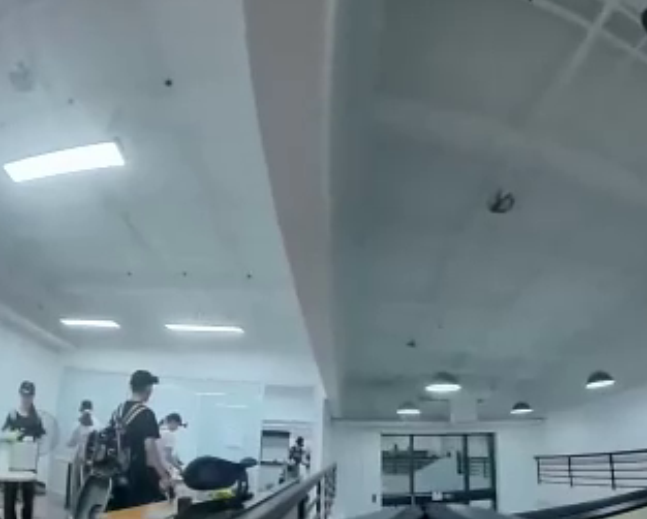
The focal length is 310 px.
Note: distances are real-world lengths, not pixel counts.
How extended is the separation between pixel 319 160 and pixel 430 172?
1.983 m

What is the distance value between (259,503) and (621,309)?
575.6 centimetres

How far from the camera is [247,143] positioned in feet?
10.114

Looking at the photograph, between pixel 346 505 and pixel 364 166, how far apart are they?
658.1cm

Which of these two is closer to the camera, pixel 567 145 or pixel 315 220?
pixel 315 220

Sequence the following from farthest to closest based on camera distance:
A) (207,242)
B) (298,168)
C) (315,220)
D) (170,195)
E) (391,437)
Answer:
(391,437)
(207,242)
(170,195)
(315,220)
(298,168)

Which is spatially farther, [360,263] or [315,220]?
[360,263]

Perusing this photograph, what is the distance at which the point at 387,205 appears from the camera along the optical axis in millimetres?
3249

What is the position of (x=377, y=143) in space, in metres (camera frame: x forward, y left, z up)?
(2.719, -0.420, 1.001)

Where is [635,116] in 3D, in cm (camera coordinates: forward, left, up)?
(177.8, -235.7, 141.7)

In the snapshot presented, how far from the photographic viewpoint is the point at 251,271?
15.783 ft

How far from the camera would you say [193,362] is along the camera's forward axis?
5380mm

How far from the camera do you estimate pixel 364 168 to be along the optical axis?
293.9 centimetres

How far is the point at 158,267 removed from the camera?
16.122 feet

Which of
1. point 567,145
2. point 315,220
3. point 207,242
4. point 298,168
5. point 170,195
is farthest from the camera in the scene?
point 207,242

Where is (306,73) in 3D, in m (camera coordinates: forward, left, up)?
(0.918, 0.068, 0.539)

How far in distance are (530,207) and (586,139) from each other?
2.974 feet

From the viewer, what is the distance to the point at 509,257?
3472mm

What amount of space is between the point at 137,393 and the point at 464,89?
3.452 m

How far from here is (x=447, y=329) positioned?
5.066 meters

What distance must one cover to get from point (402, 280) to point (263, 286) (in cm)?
219.2

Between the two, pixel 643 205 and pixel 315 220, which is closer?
pixel 315 220

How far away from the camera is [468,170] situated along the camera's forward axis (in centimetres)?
273.2
